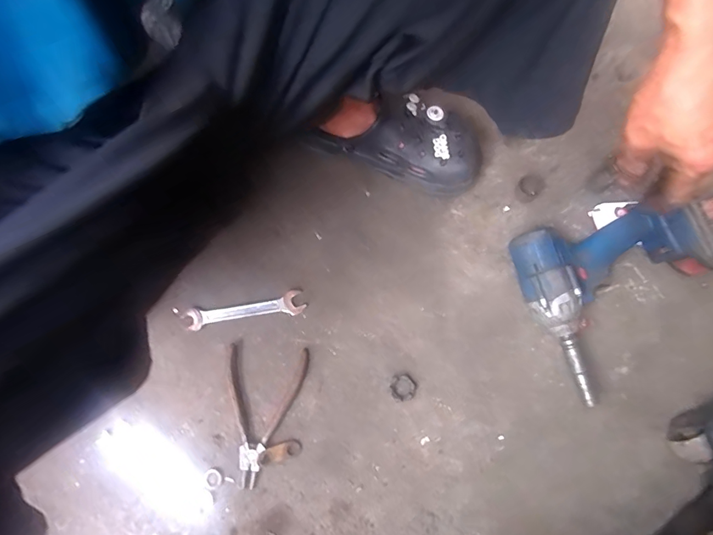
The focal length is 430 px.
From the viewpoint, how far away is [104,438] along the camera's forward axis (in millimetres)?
522

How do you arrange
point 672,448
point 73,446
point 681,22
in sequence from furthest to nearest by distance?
point 73,446 → point 672,448 → point 681,22

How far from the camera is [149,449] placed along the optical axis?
0.518 metres

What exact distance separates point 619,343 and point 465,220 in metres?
0.234

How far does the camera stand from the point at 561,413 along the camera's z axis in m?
0.478

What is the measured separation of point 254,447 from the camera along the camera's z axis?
498 millimetres

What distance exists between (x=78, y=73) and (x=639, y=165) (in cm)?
36.2

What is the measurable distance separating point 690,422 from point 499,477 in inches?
8.35

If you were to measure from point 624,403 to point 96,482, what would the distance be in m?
0.607

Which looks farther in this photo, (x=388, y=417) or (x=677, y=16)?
(x=388, y=417)

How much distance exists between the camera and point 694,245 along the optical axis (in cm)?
43.1

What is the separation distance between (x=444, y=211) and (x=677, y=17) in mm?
313

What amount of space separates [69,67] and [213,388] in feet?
1.280

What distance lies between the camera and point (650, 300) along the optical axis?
48.7cm

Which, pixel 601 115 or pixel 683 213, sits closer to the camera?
pixel 683 213

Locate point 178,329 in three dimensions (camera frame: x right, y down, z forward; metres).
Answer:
(-0.212, 0.075, 0.543)

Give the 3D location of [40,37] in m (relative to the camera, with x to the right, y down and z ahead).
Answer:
(-0.135, -0.099, 0.200)

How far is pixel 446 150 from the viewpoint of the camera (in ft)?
1.593

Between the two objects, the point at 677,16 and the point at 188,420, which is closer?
the point at 677,16

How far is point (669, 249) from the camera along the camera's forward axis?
1.465 ft

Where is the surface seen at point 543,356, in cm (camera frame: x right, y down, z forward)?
(22.2, 10.5, 49.3)

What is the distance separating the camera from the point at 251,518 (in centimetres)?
48.9

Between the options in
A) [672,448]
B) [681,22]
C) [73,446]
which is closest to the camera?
[681,22]
